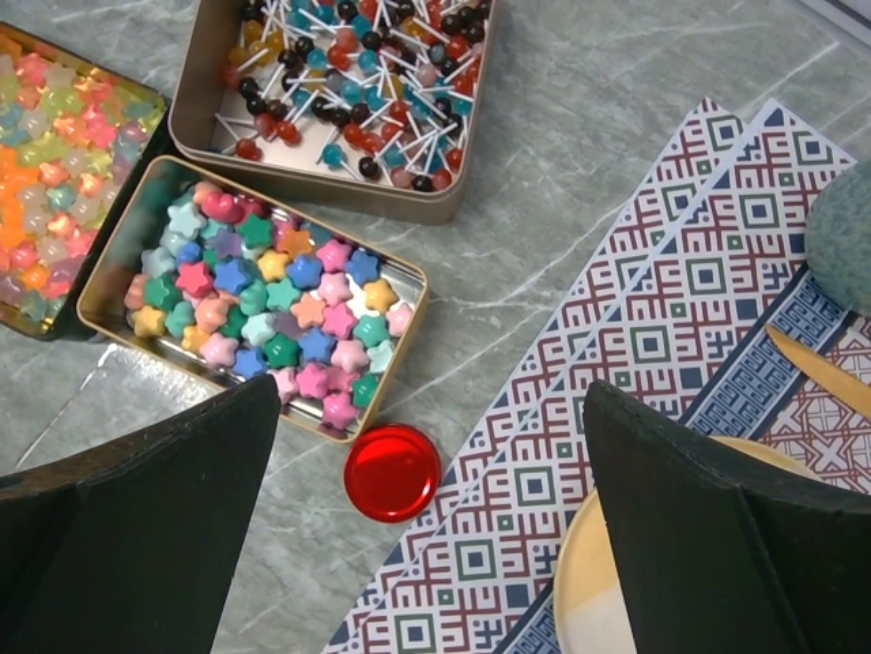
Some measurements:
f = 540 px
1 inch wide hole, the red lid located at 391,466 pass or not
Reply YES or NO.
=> NO
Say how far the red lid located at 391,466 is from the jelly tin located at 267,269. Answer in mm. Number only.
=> 154
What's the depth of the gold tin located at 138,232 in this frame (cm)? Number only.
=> 34.5
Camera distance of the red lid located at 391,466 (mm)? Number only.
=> 348
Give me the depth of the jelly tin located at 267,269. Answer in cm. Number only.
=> 35.5
